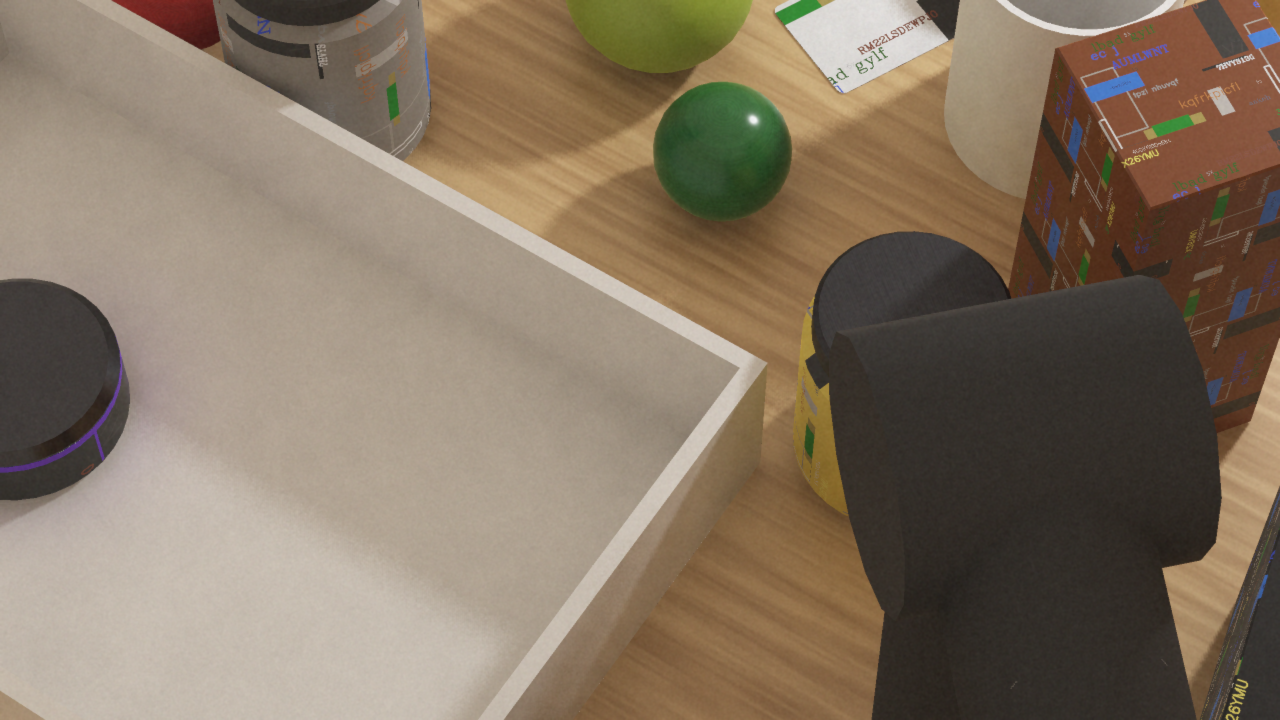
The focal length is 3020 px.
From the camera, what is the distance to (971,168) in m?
1.256

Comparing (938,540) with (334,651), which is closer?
(938,540)

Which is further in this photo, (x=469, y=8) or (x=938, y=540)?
(x=469, y=8)

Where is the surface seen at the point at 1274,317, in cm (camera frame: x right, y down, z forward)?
(23.6, -1.6, 112.3)

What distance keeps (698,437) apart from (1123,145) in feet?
0.625

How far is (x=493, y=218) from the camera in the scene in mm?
1154

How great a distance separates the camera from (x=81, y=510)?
3.836 feet

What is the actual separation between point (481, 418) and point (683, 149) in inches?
5.29

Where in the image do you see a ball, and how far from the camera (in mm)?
(722, 151), 1199 mm

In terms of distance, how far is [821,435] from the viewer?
1.133 metres

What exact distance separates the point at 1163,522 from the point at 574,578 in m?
0.535

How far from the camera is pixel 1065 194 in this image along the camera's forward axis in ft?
3.578

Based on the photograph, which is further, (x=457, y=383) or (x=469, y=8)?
(x=469, y=8)

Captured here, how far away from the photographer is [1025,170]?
1233 mm

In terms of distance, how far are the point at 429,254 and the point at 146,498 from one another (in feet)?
0.481

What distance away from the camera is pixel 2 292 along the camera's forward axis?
118.0 centimetres

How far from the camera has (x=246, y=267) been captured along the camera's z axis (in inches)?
48.34

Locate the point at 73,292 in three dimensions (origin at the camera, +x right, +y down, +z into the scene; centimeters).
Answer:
(-22.2, -2.6, 118.3)
